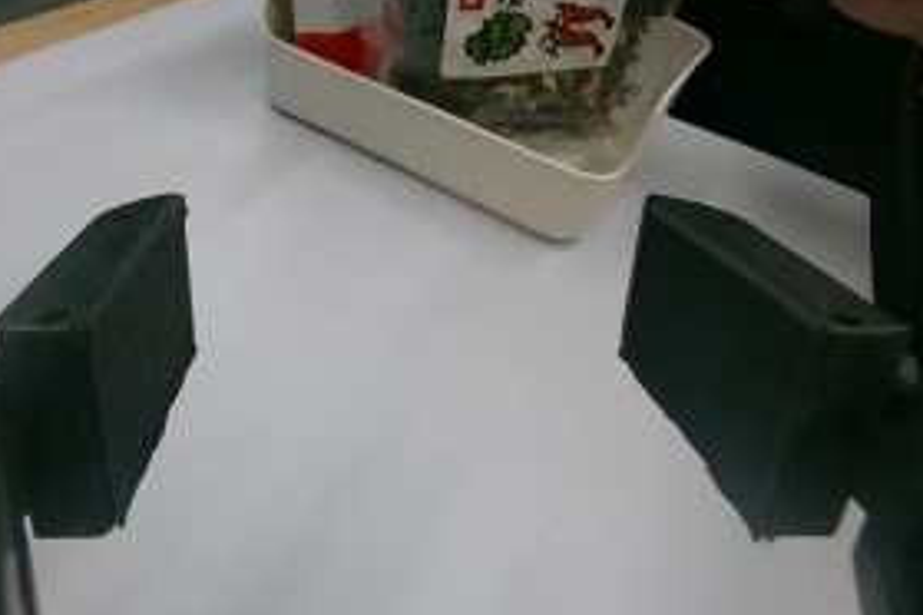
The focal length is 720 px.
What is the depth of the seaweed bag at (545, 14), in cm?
38.3
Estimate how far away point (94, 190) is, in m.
0.357
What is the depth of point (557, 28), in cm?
37.1
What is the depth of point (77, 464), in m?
0.076
